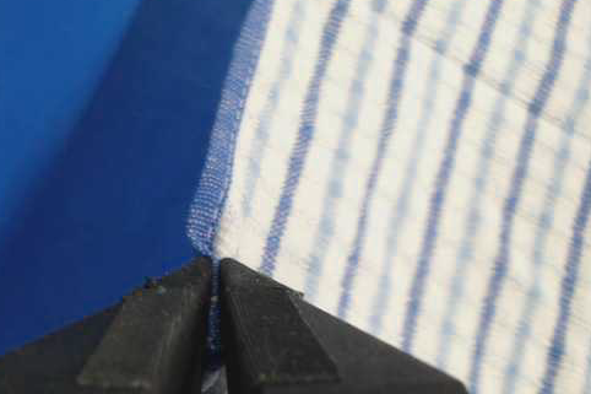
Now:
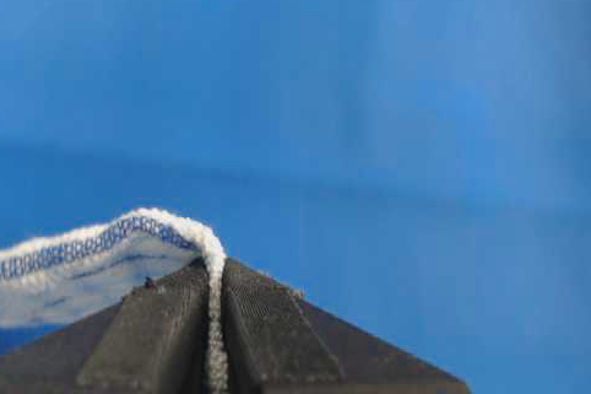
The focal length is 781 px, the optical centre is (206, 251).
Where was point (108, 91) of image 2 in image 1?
out of view
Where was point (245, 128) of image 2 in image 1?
out of view
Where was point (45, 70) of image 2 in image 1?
out of view
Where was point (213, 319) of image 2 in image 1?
moved
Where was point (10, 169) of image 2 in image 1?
out of view
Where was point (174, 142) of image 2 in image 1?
out of view
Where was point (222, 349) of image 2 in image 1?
moved
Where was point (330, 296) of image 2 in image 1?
out of view
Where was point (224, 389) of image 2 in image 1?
moved
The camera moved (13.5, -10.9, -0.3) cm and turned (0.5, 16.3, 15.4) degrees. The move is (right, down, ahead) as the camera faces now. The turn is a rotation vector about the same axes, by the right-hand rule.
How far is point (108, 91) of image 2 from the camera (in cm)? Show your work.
Same point in image 1: out of view, so can't triangulate
Estimated depth ≈ 34.1 cm
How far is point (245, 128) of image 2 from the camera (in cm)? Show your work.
Same point in image 1: out of view, so can't triangulate
Estimated depth ≈ 34.8 cm
